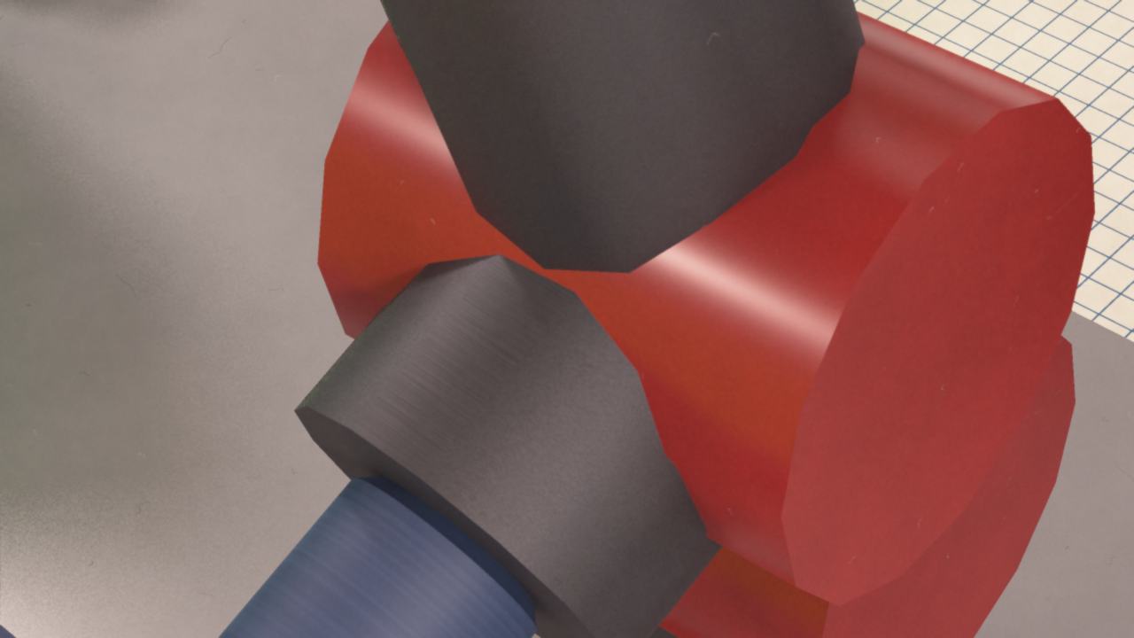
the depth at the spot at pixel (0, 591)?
77.8 centimetres from the camera.

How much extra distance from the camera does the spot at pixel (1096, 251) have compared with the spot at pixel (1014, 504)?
Depth difference is 156.3 centimetres.

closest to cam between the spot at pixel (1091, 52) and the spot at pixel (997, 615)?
The closer one is the spot at pixel (997, 615).

